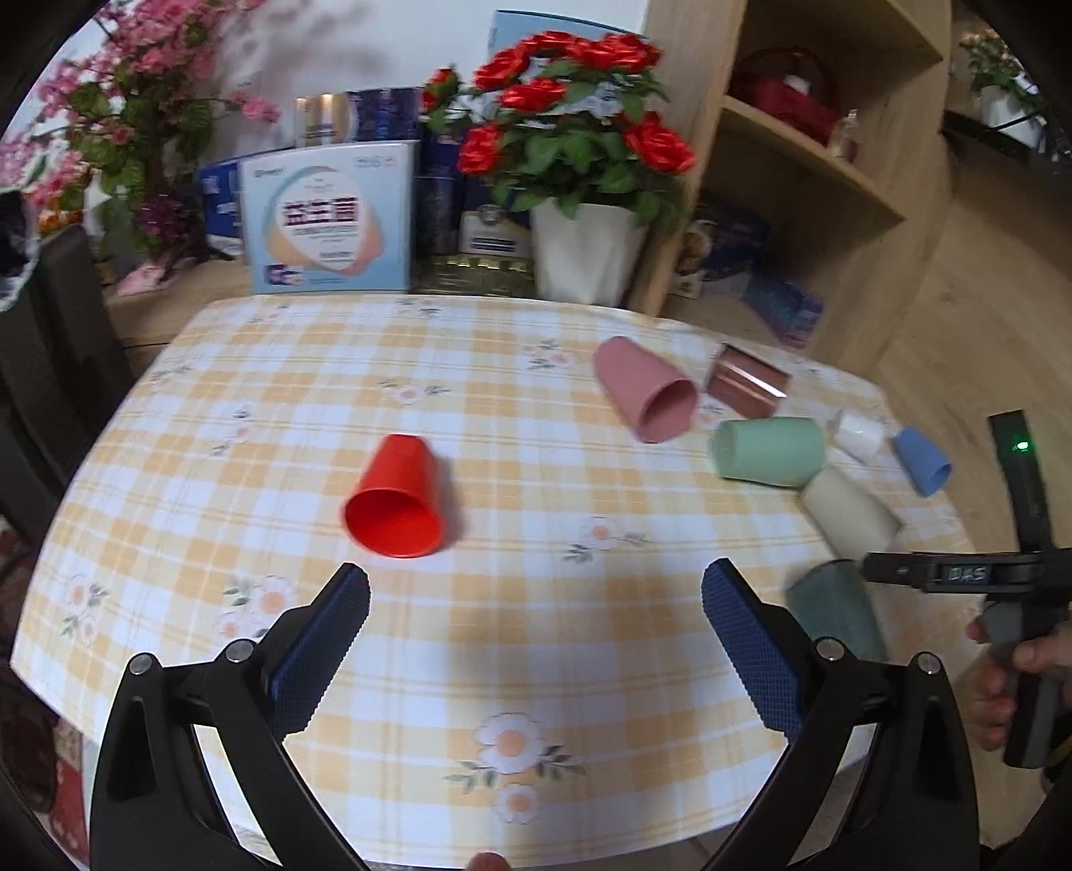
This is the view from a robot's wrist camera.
open gripper how much for the pink cup at (649, 391)? Roughly is fine. Write numbers in words.
Answer:
Three inches
Please tell me how long the pink cup at (649, 391) is. Roughly is fine. Write numbers in words.
Answer:
Five inches
Looking at this photo, what's the depth of the red cup at (392, 509)? Roughly is fine. Write numbers in words.
Answer:
Eleven inches
which one closer to camera, the white pot at (586, 258) or the pink cup at (649, 391)?
Answer:
The pink cup
